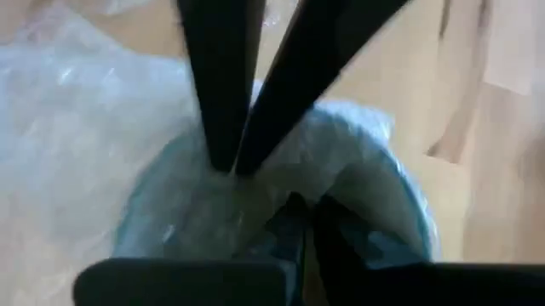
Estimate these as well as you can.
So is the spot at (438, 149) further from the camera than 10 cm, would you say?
Yep
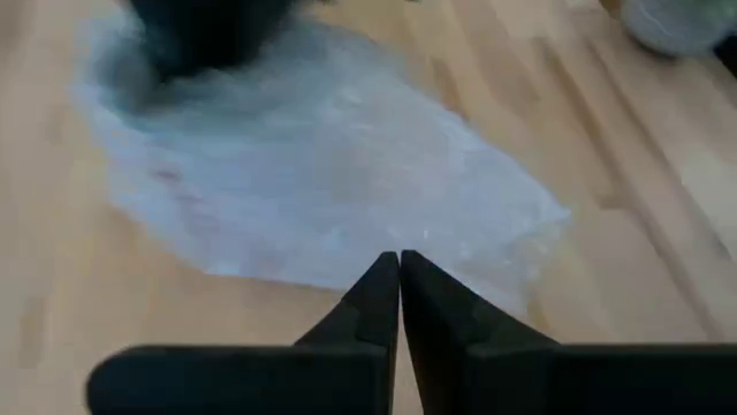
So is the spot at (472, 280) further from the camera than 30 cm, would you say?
Nope
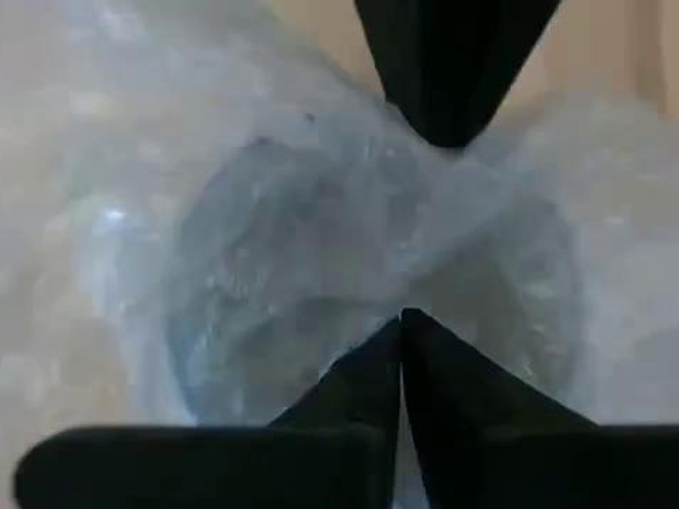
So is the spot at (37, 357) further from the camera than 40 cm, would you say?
Nope
